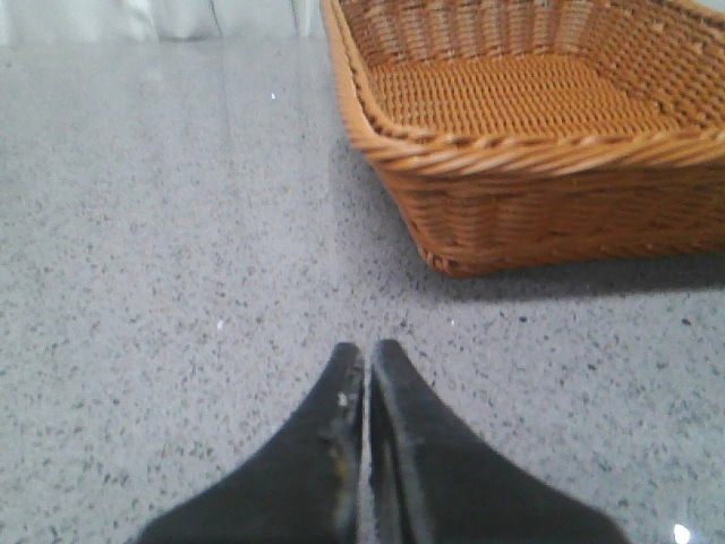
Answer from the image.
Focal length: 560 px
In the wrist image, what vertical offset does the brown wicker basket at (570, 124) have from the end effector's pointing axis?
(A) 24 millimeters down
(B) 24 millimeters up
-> B
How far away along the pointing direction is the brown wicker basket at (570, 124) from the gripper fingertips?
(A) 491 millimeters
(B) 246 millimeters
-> B
